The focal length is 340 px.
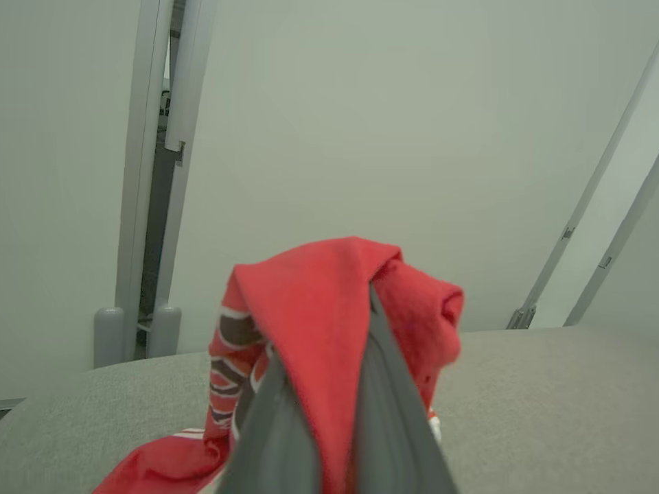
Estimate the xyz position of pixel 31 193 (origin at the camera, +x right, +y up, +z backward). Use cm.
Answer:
(-35.5, 6.4, -40.1)

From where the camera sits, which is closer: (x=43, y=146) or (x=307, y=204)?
(x=43, y=146)

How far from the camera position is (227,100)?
0.455 meters

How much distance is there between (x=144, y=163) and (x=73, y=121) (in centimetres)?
8.7

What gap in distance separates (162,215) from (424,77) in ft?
1.558

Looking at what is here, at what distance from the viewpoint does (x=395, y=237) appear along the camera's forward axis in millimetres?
695

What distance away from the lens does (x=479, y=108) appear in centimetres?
64.6

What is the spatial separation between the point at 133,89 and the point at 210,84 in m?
0.090

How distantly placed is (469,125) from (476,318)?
581 mm

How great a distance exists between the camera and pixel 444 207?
0.721 meters

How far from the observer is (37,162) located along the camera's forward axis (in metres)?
0.391

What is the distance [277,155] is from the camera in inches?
20.33

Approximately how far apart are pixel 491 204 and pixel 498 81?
0.894 ft

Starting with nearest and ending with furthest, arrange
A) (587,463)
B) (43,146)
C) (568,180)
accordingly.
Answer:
(587,463)
(43,146)
(568,180)

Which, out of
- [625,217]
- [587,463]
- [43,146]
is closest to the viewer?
[587,463]

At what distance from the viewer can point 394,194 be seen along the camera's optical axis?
646 mm

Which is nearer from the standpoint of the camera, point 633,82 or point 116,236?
point 116,236

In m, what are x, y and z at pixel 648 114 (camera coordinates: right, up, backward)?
(0.741, 0.310, -0.728)

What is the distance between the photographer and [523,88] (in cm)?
67.2

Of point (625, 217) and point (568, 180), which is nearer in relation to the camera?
point (625, 217)

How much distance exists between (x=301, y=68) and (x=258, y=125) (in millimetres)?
100

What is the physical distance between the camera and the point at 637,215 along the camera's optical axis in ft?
2.437

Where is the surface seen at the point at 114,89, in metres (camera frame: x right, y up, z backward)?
(-0.254, 0.186, -0.397)
